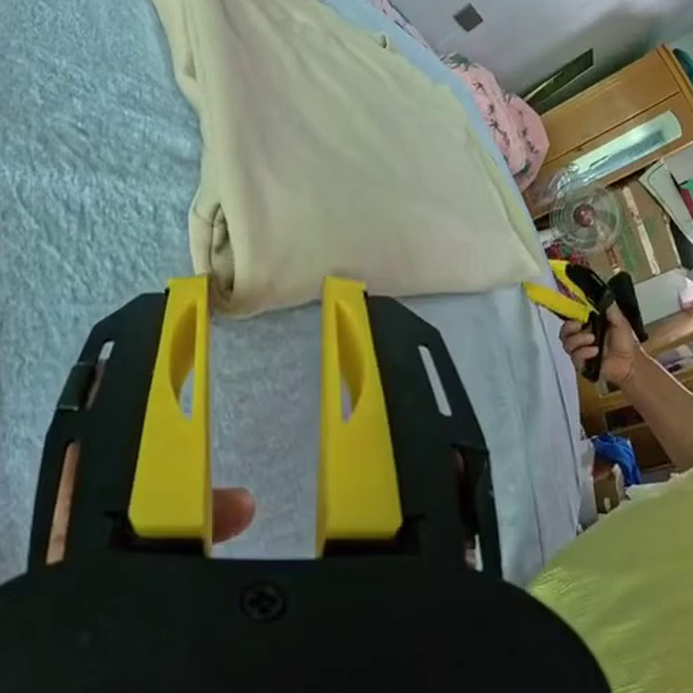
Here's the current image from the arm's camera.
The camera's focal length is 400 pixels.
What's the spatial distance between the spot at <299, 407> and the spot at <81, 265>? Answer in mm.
142
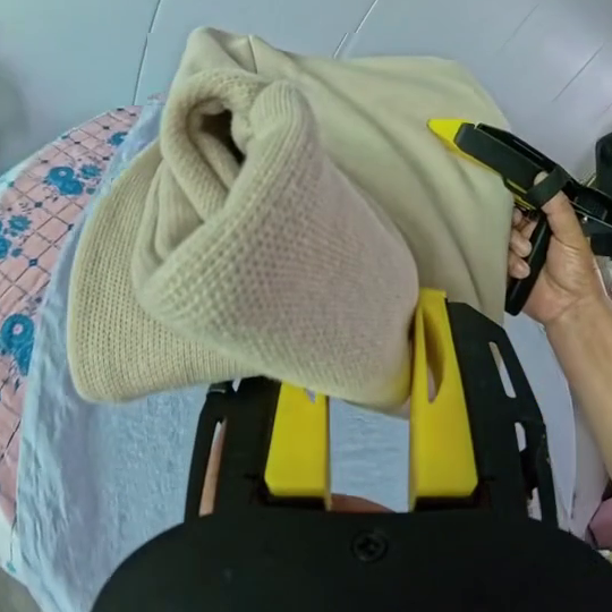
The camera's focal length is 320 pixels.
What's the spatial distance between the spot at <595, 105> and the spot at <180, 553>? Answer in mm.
2466
